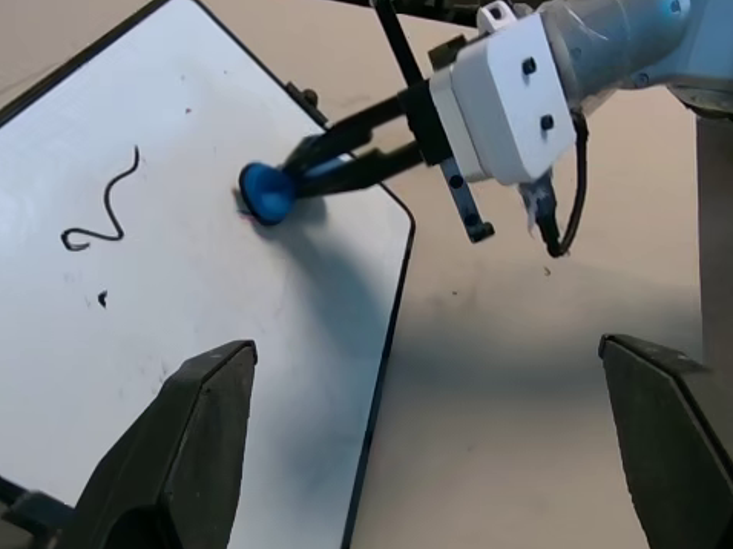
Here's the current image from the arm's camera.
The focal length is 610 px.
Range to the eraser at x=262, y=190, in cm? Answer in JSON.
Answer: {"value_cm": 14}
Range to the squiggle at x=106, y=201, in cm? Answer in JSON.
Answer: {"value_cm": 11}
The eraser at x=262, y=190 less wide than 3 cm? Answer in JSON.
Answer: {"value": true}
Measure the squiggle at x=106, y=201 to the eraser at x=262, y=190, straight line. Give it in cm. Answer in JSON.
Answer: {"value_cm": 4}
